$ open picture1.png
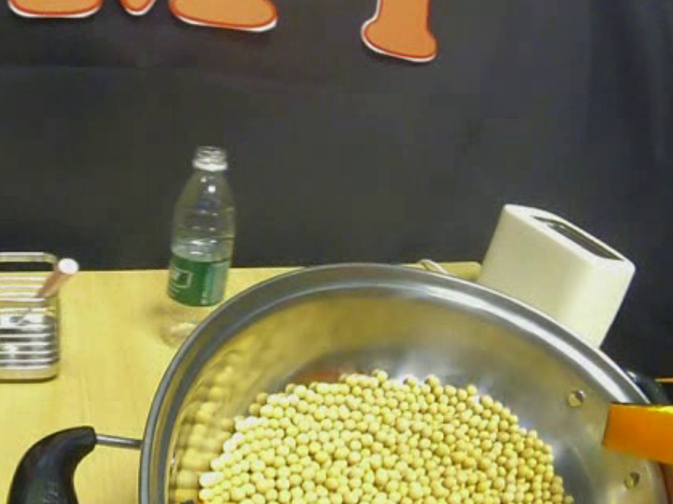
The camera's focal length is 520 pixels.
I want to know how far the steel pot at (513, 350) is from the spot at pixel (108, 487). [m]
around 0.285 metres
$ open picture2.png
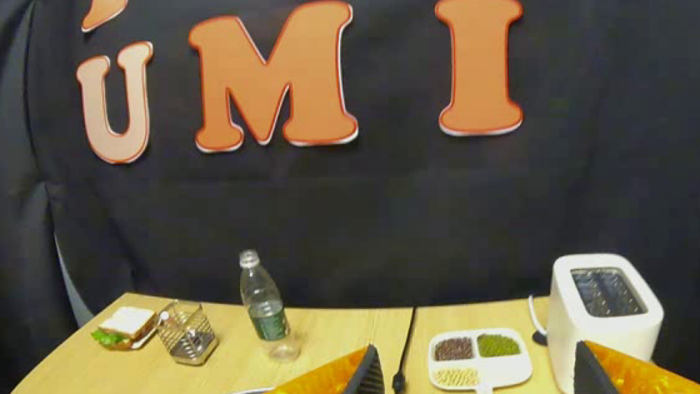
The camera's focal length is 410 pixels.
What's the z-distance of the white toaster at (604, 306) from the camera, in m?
around 0.430 metres
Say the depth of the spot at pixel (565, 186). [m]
around 0.792 metres
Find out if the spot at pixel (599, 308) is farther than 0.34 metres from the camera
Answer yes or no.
yes
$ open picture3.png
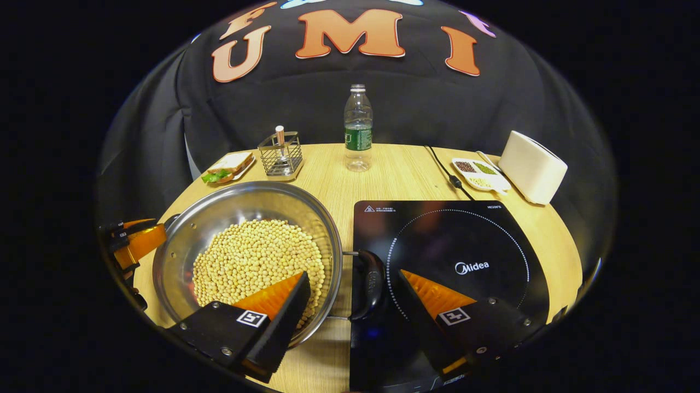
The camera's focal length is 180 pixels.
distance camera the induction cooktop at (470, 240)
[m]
around 0.194 metres
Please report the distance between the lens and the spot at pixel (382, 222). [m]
around 0.228 metres
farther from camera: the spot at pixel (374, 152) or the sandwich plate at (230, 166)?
the spot at pixel (374, 152)
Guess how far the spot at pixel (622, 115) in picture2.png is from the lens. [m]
around 0.720 metres
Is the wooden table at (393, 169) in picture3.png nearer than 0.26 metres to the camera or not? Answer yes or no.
no
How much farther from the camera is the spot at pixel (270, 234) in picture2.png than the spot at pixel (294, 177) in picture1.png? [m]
0.177 metres
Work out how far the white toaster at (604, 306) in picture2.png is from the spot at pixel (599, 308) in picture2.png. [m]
around 0.009 metres
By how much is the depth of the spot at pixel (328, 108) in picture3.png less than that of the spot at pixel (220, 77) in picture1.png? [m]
0.088 metres
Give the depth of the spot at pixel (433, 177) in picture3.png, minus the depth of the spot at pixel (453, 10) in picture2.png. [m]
-0.308 metres
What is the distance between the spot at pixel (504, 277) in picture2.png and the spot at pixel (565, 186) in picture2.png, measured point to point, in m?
around 0.280 metres
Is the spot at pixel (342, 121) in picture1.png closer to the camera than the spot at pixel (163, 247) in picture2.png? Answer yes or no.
yes
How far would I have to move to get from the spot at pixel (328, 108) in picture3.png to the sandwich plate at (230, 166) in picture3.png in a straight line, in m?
around 0.420 metres
